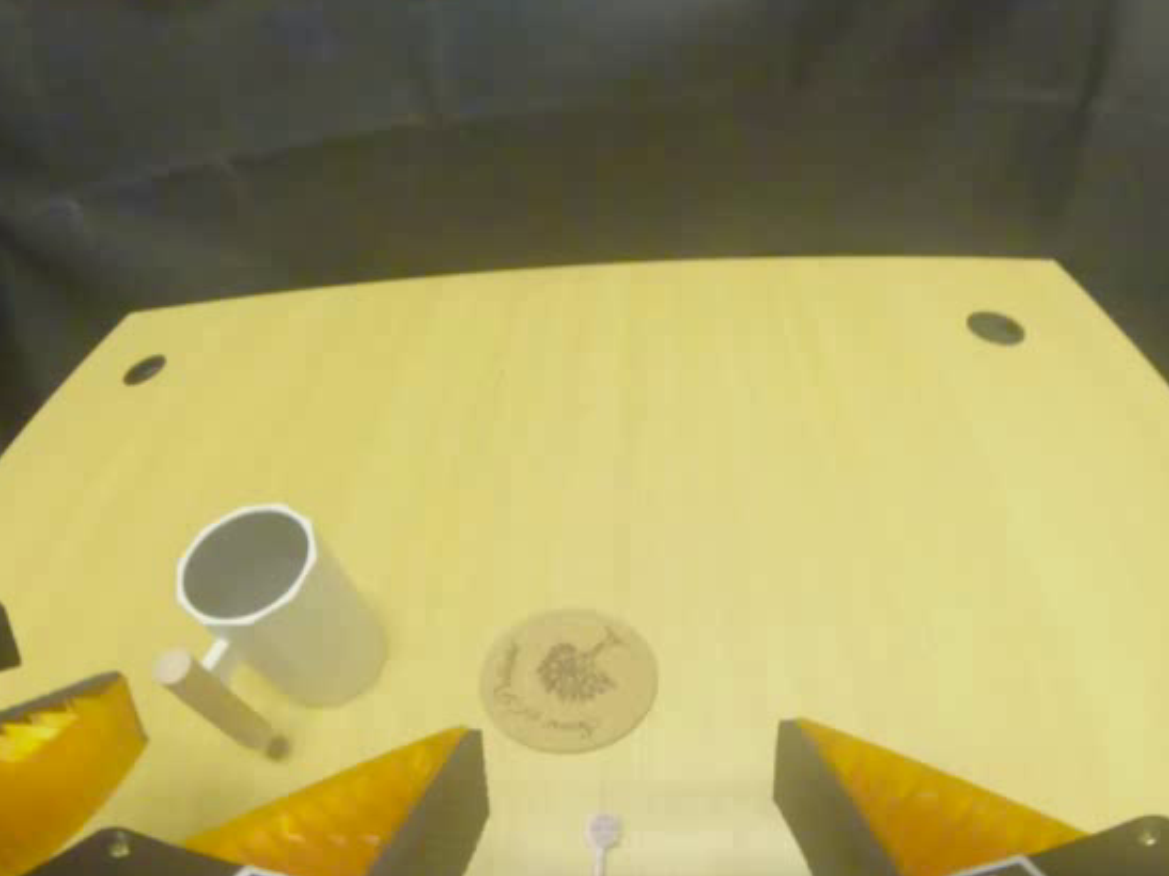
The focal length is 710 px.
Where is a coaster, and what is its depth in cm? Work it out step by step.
Location: (569, 674)
Endpoints: (481, 681), (655, 681)
Size in pixels = 655 − 481 = 174 px
Real size ≈ 8.7 cm
Depth = focal length × real size / size in pixels = 710 × 8.7 / 174 = 35.5 cm
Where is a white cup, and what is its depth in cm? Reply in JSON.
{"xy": [293, 635], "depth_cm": 28.0}
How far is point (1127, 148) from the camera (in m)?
0.502
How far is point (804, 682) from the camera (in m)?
0.316
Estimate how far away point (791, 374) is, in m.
0.519
